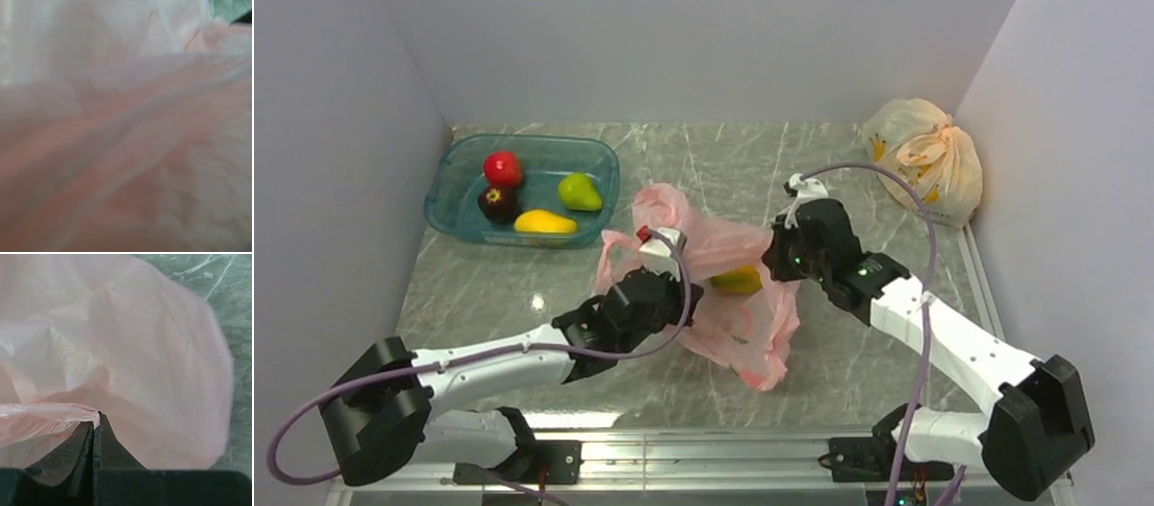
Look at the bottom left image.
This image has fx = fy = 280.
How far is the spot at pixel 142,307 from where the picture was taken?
24.3 centimetres.
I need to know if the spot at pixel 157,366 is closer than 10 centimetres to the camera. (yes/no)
No.
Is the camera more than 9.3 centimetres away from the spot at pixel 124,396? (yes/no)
Yes.
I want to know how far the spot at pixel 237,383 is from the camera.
27.2 centimetres.
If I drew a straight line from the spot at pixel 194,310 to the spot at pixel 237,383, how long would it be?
8.0 centimetres.
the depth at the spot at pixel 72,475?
7.0 centimetres.
